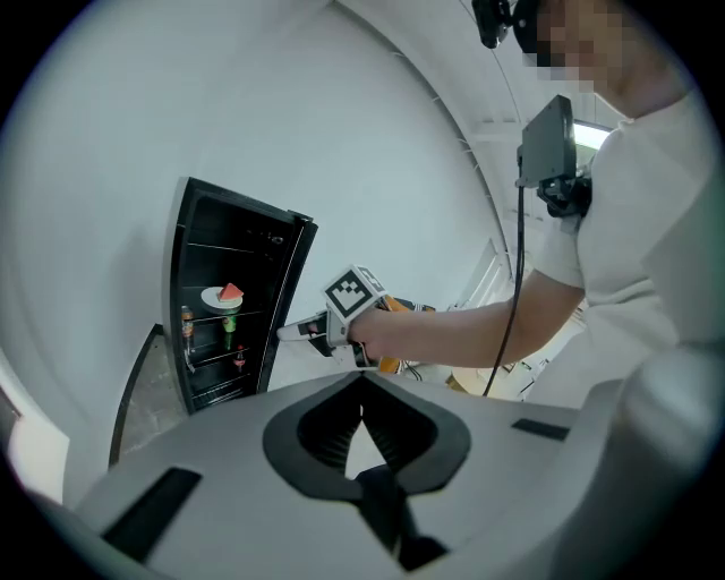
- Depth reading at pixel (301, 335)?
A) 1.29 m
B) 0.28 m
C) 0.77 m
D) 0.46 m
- B)
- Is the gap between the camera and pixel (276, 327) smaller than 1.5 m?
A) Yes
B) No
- A)
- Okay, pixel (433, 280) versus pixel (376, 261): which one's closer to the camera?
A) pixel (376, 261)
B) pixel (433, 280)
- A)
